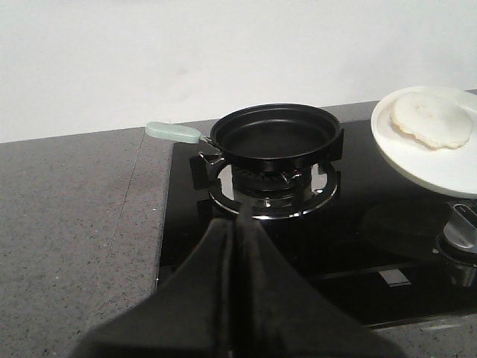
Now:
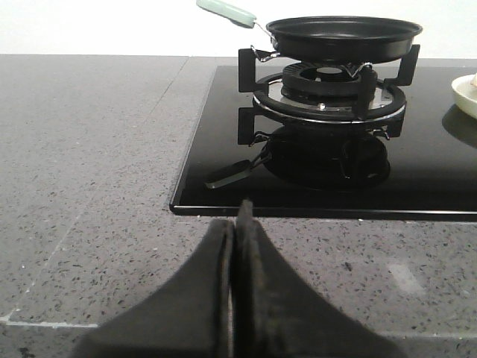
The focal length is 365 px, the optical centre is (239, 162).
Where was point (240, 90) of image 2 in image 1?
[195, 188]
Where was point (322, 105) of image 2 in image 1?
[267, 199]
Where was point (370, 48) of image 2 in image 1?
[300, 160]
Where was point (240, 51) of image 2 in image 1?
[191, 157]
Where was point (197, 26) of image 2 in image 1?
[149, 101]
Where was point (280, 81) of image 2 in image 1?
[229, 169]
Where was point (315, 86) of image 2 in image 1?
[259, 183]
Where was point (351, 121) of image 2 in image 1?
[292, 215]
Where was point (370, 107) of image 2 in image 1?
[308, 194]
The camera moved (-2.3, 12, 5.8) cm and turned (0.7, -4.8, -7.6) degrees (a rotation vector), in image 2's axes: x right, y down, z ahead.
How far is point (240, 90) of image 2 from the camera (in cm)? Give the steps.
In image 1: (195, 188)
Lens distortion: small
Corrected for the turn = (195, 188) rotated by (-0.7, 4.8, 7.6) degrees = (222, 188)
Shift in y = 188 - 90 = 98 px
Pixels from centre = 188 - 162 = 26 px
Depth = (focal length * move down - pixels from centre * move ahead) / shift = (365 * 12 - 26 * 5.8) / 98 = (4380 - 150.8) / 98 = 4229.2 / 98 = 43.2 cm
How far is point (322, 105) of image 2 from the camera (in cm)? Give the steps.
In image 1: (267, 199)
Lens distortion: small
Corrected for the turn = (267, 199) rotated by (-0.7, 4.8, 7.6) degrees = (292, 209)
Shift in y = 209 - 105 = 104 px
Pixels from centre = 209 - 162 = 47 px
Depth = (focal length * move down - pixels from centre * move ahead) / shift = (365 * 12 - 47 * 5.8) / 104 = (4380 - 272.6) / 104 = 4107.4 / 104 = 39.5 cm
